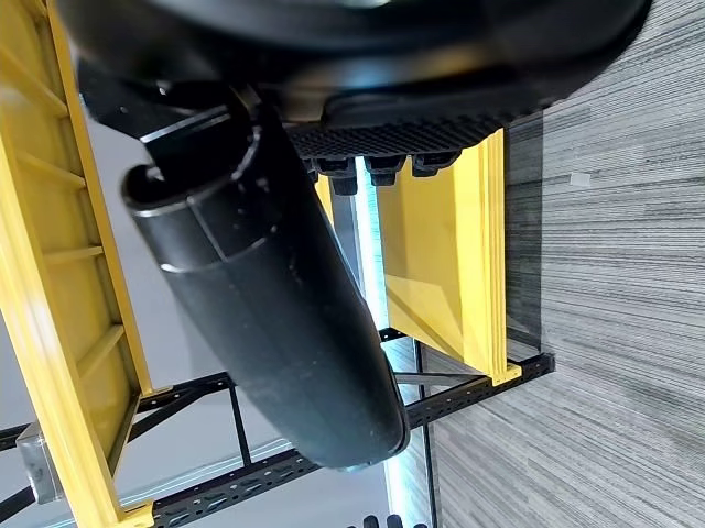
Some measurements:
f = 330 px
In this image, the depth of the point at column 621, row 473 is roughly 71.7 cm.
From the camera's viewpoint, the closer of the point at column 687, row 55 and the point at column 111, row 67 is the point at column 111, row 67.
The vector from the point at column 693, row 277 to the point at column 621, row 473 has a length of 45.4 cm.
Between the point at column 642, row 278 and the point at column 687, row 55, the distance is 38.2 cm.
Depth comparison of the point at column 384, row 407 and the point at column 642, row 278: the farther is the point at column 642, row 278.
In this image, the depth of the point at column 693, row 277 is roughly 56.6 cm.
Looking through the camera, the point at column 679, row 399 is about 60.5 cm away.
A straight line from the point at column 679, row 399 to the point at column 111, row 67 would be 88.7 cm long.
